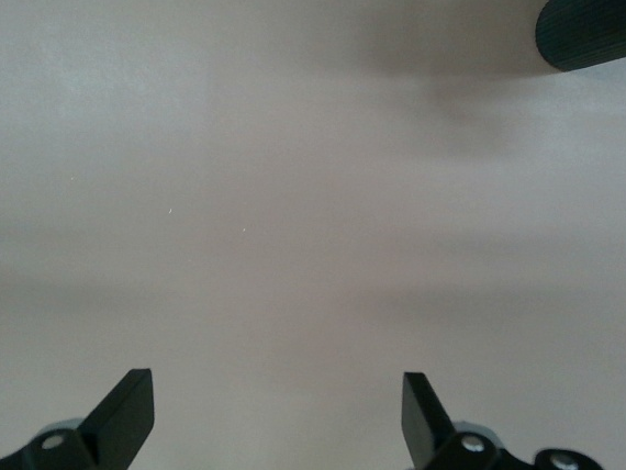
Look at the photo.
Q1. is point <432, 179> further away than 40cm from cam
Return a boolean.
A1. True

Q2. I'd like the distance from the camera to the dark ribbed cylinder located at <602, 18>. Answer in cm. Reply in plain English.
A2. Roughly 39.4cm from the viewpoint.

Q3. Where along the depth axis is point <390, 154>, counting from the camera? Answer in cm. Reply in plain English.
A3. I'd say 54.9cm.

